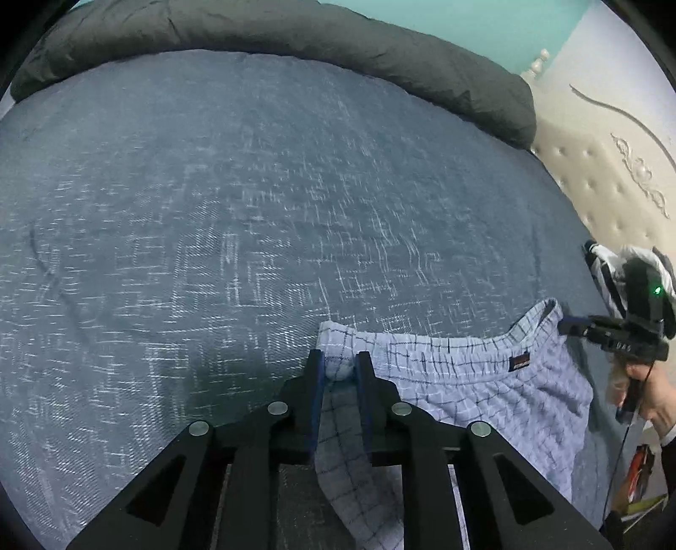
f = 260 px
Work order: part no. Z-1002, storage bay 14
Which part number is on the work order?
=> The part number is Z-1002.
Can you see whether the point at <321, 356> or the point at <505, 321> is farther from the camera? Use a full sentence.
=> Between the point at <505, 321> and the point at <321, 356>, the one that lies farther from the camera is the point at <505, 321>.
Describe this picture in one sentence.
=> A black gripper is at the waistband of a pale blue checked garment on a bed with a grey-blue cover, while a hand at the right holds another black gripper at the garment's other end.
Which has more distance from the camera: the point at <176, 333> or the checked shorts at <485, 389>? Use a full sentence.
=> Between the checked shorts at <485, 389> and the point at <176, 333>, the greater distance from the camera belongs to the checked shorts at <485, 389>.
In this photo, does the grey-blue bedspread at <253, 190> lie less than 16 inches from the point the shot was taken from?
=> Yes
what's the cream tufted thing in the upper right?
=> a padded headboard
